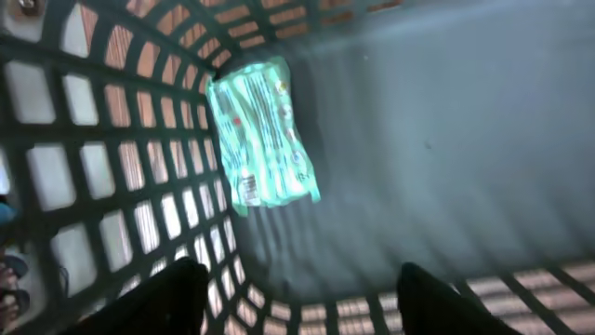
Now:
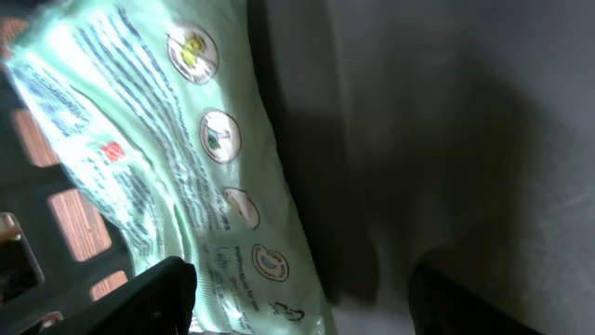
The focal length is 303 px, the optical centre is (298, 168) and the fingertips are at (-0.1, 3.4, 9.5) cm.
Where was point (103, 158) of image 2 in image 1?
[233, 124]
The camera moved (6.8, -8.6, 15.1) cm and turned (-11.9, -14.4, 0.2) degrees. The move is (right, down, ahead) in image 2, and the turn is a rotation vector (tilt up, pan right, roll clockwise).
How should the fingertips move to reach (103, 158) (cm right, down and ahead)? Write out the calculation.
Same point in image 1: (233, 124)
Lens distortion: small
With the camera's turn undone = (233, 124) rotated by (11.9, 14.4, -0.2) degrees = (309, 58)
Shift in x = 309 - 103 = 206 px
Pixels from centre = 309 - 298 = 11 px
Depth = (focal length * move right - pixels from centre * move ahead) / shift = (303 * 6.8 - 11 * 15.1) / 206 = (2060.4 - 166.1) / 206 = 1894.3 / 206 = 9.2 cm
Right of the camera = (x - centre x) * depth / focal length = (103 - 298) * 9.2 / 303 = -5.9 cm
Down from the camera = (y - centre y) * depth / focal length = (158 - 168) * 9.2 / 303 = -0.3 cm
From the fingertips = (right, down, depth) - fingertips = (-5.9, -0.3, 9.2) - (-0.1, 3.4, 9.5) = (-5.8, -3.7, -0.3) cm
Is that point where the fingertips would close? no
